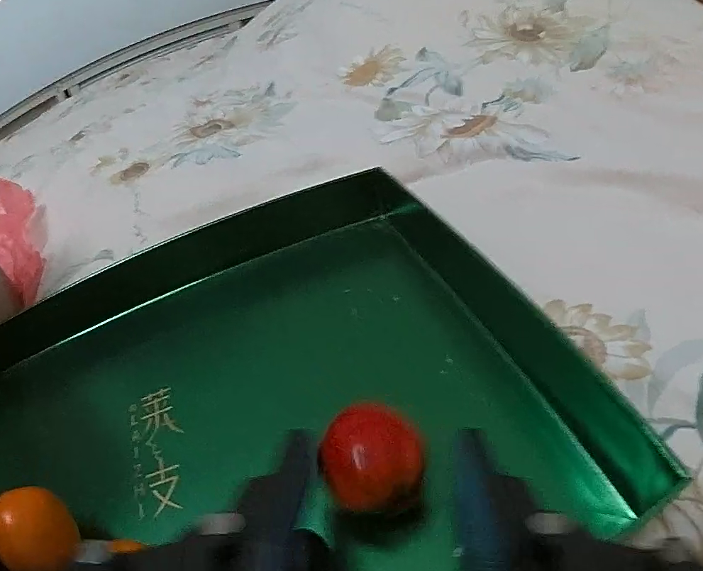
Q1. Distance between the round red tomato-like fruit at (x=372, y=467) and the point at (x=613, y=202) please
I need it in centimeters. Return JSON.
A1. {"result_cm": 21.0}

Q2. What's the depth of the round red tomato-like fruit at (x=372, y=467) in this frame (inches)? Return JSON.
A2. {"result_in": 4.3}

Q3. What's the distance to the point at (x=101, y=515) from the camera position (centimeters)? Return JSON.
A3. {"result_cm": 13.5}

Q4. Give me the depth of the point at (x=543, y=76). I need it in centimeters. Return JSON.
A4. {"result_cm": 36.3}

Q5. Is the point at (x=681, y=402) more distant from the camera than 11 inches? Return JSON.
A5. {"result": false}

